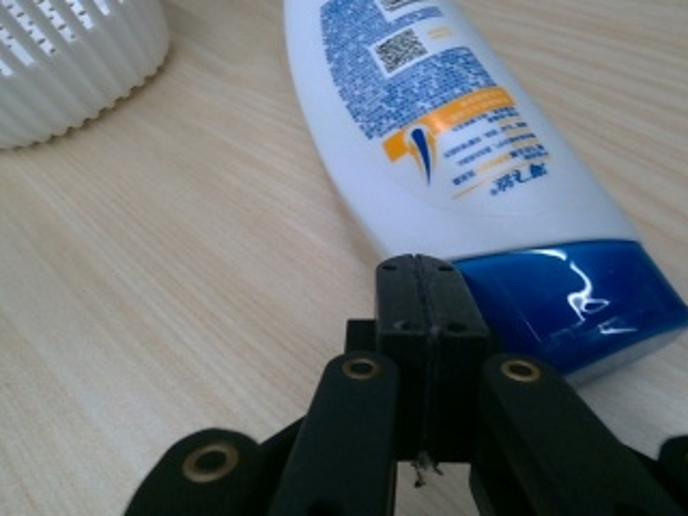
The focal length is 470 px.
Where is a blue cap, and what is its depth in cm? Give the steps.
Pixel: (577, 299)
Edges: (566, 246), (585, 369)
Apparent span = sqrt((585 - 566)^2 + (369 - 246)^2) = 124 px
Real span: about 2.6 cm
Depth = focal length * real span / apparent span = 470 * 2.6 / 124 = 9.9 cm
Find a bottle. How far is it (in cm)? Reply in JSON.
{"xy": [469, 190], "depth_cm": 10.9}
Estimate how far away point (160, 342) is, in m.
0.139
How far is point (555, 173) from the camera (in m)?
0.106
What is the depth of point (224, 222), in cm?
15.6
